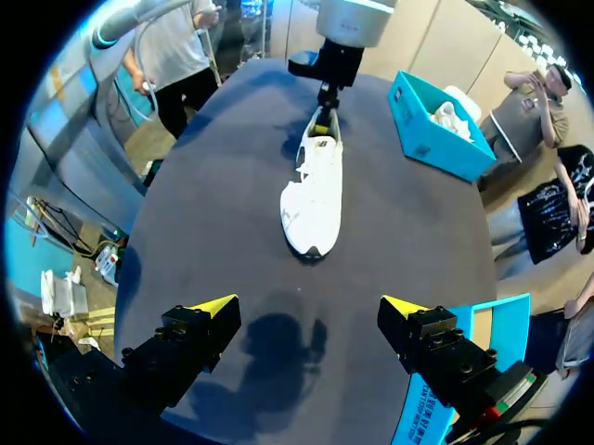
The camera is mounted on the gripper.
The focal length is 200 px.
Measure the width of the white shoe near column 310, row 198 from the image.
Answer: About 9.0 centimeters.
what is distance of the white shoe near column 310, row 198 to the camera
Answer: About 30.3 centimeters.
